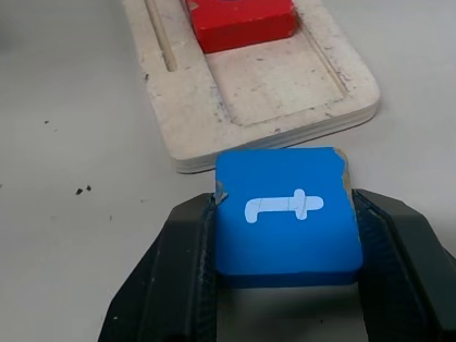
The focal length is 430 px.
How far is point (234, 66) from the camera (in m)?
0.12
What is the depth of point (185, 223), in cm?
7.7
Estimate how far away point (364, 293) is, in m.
0.09
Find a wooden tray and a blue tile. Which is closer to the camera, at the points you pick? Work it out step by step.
Wooden tray: at (285, 92), depth ≈ 11.9 cm
Blue tile: at (287, 233), depth ≈ 8.7 cm
Depths: 8.7 < 11.9
Answer: blue tile
